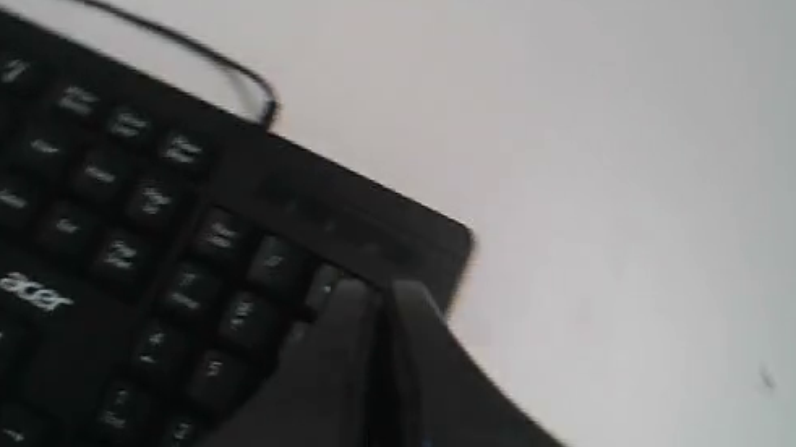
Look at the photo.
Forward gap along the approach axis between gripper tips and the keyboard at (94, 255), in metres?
around 0.107 metres

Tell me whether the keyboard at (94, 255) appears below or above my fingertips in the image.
above

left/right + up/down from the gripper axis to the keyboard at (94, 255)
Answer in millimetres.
left 79 millimetres and down 33 millimetres

